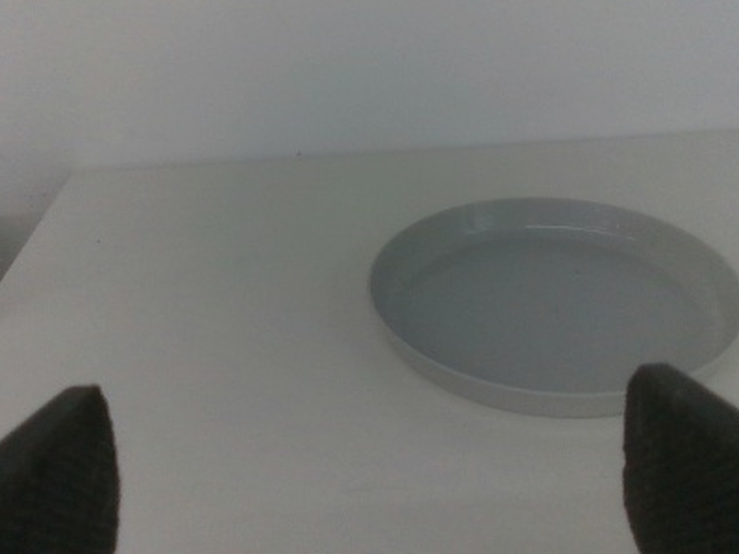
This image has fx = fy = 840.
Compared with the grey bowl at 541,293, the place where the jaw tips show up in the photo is lower.
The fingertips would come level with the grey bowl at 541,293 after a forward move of 12.0 inches.
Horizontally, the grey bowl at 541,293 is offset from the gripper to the right.
